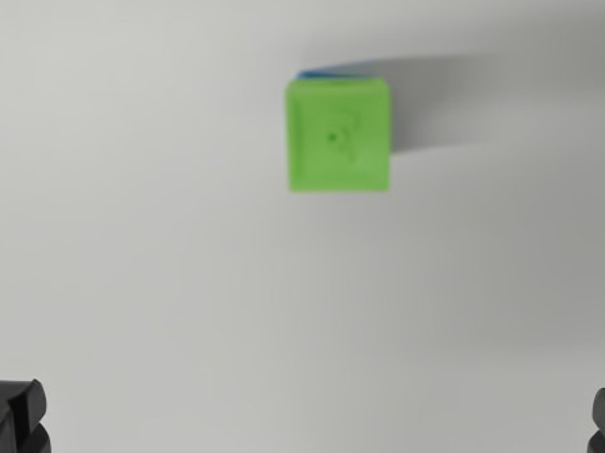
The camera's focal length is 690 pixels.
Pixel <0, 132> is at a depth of 0.474 m.
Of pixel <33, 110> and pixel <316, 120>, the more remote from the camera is pixel <33, 110>.
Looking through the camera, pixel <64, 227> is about 0.491 m away.
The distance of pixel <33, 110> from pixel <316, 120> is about 0.218 m.
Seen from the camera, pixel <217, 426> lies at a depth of 0.533 m.
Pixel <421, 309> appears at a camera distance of 0.495 m.
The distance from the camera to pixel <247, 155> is 0.468 m.
